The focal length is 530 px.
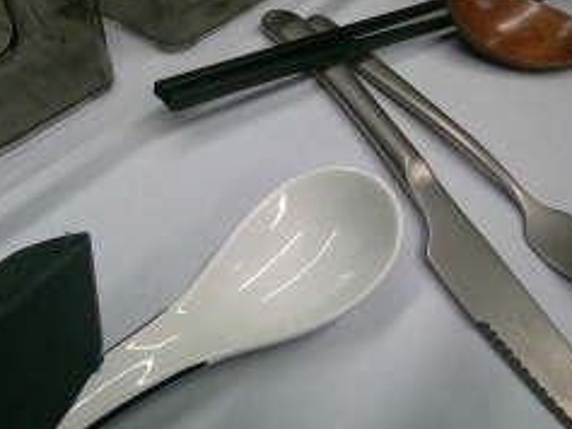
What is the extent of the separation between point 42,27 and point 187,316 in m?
0.107

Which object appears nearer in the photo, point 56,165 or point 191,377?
point 191,377

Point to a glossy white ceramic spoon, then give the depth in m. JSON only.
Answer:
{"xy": [278, 263], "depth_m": 0.144}

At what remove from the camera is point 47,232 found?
0.161 m

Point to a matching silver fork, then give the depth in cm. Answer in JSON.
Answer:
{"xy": [532, 218], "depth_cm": 16.9}

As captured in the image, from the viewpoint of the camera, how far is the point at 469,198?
17.5 cm

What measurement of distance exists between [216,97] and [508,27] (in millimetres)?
128

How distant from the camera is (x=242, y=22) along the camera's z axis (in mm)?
236

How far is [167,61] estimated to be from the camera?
0.217 m

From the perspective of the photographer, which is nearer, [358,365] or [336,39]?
[358,365]

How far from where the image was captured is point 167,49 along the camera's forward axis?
22.2 cm

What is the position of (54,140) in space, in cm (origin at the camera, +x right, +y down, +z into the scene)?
(-8.1, -2.6, 18.6)

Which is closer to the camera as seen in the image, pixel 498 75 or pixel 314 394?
pixel 314 394

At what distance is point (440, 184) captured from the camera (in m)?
0.174

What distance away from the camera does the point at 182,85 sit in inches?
7.19

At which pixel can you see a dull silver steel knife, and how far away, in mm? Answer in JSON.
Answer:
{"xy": [495, 300], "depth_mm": 148}

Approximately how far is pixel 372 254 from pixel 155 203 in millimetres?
73

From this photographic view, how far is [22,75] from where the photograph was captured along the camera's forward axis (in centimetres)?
17.2

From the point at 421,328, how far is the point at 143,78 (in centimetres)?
14.3

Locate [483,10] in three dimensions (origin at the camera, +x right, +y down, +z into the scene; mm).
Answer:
(85, -87, 221)
